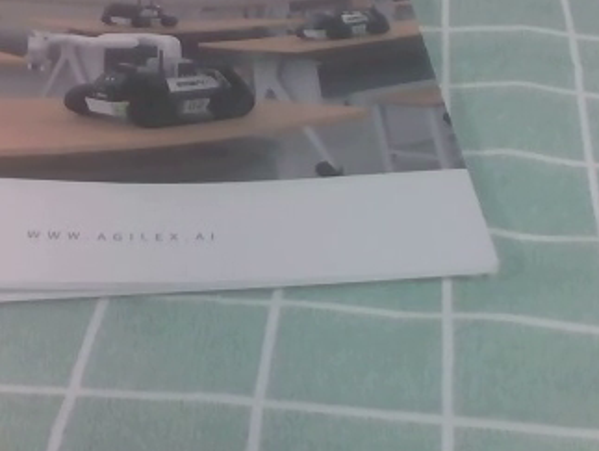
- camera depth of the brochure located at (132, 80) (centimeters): 38.5
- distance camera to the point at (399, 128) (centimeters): 36.7
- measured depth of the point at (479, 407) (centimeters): 28.1
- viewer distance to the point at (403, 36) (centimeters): 41.0
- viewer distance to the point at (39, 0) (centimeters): 42.1
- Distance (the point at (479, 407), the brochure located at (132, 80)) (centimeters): 17.4
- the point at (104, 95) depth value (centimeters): 37.7
